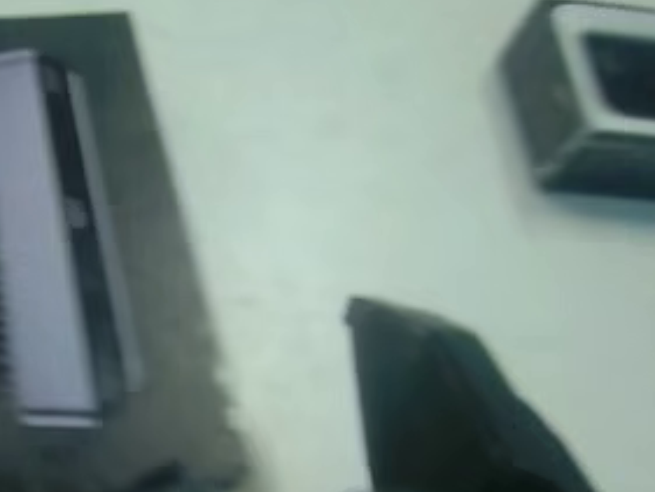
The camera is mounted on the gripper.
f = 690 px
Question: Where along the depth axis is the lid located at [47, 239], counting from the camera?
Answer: 121 mm.

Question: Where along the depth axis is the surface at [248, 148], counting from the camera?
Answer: 183 mm.

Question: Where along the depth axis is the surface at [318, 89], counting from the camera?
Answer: 201 mm.

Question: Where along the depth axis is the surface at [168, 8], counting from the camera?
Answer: 202 mm.

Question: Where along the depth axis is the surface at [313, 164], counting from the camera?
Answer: 186 mm.

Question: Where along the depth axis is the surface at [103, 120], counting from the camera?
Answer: 142 mm.

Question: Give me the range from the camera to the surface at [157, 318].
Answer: 119 mm.

